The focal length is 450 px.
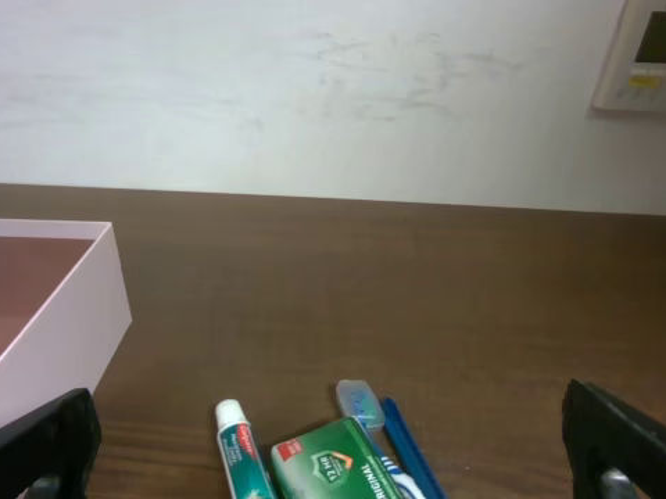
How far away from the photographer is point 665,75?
549 millimetres

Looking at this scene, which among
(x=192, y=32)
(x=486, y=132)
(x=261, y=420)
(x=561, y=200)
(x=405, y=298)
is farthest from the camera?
(x=561, y=200)

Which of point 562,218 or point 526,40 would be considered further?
point 562,218

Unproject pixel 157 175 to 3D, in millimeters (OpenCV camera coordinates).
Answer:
(-244, -103, 613)

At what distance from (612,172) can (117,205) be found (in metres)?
0.663

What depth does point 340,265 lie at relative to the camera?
48.2 centimetres

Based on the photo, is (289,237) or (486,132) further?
(486,132)

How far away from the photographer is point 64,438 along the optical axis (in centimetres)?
8.0

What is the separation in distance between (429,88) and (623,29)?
0.221m

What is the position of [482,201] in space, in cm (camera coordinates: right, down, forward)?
(20.9, -6.7, 64.2)

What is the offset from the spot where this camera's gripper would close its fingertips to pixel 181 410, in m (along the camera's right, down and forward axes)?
(-0.099, 0.075, 0.205)

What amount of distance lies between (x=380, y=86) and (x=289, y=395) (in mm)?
398

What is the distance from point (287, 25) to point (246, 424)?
0.445 meters

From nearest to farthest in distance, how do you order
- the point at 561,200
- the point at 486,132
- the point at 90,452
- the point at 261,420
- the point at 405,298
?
the point at 90,452, the point at 261,420, the point at 405,298, the point at 486,132, the point at 561,200

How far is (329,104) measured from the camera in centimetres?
56.7

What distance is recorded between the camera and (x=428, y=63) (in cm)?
54.4

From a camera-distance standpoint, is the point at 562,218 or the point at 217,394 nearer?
the point at 217,394

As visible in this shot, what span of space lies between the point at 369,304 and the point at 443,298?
7.4cm

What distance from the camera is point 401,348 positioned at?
0.372m

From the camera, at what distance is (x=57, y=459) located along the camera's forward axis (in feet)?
0.259

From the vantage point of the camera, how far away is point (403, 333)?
38.8cm

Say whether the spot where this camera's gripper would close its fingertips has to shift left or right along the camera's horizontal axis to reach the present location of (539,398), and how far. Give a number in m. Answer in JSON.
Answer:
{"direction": "right", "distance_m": 0.154}

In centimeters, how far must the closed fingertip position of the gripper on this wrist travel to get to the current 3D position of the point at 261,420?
22.3

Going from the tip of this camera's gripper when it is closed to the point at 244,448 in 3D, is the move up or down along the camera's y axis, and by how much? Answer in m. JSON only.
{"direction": "down", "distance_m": 0.079}

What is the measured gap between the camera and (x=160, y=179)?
2.024 feet

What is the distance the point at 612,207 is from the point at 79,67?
2.411 ft

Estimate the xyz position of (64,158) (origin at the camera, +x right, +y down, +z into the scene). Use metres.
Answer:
(-0.369, -0.125, 0.599)
